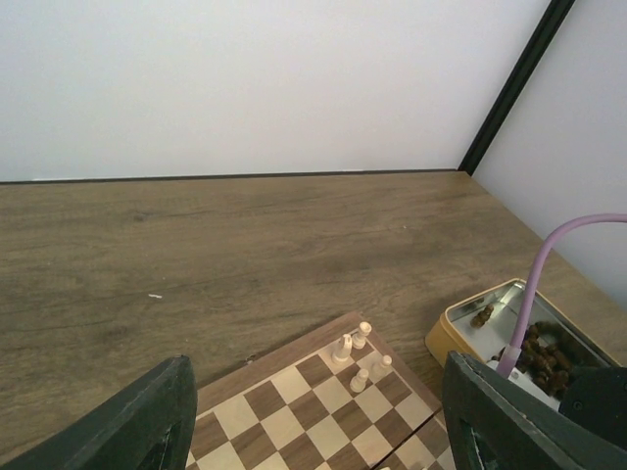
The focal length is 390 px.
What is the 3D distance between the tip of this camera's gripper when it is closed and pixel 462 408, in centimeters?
3.3

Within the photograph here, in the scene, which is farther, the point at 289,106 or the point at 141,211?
the point at 289,106

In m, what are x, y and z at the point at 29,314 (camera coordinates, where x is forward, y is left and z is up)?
(0.395, 0.299, -0.079)

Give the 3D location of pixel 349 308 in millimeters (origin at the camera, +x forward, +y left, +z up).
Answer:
(508, -42, -93)

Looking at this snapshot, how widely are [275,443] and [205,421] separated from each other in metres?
0.065

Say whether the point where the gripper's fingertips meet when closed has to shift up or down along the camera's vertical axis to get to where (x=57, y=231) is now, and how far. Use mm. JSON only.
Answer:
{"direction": "up", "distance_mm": 44}

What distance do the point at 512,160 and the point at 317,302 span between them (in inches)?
25.15

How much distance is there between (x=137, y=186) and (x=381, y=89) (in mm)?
466

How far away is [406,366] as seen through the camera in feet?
1.408

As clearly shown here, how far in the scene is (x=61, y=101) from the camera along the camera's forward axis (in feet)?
1.693

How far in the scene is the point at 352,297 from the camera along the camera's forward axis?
525 millimetres

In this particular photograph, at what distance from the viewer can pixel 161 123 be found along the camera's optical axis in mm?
594

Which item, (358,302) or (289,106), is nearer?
(358,302)

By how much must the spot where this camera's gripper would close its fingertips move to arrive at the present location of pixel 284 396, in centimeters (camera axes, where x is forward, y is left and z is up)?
(27.5, 3.2, -11.8)

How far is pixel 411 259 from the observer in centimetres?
62.0

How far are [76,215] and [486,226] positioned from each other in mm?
704

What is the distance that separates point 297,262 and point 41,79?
16.20 inches

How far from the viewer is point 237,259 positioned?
0.527 m

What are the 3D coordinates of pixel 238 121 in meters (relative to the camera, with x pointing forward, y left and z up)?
(0.647, 0.133, 0.197)

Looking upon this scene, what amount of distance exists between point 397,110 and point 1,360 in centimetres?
72.0

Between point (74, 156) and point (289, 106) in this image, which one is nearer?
point (74, 156)

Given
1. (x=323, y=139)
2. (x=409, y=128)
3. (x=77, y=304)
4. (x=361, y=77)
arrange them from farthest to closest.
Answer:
(x=409, y=128) > (x=323, y=139) > (x=361, y=77) > (x=77, y=304)

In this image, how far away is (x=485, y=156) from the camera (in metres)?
0.938

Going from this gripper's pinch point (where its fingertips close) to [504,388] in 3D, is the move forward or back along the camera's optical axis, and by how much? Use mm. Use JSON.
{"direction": "back", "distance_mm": 24}

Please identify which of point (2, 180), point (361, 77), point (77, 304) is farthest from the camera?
point (361, 77)

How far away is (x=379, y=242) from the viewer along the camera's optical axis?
63.4cm

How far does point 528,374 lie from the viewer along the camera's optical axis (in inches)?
19.26
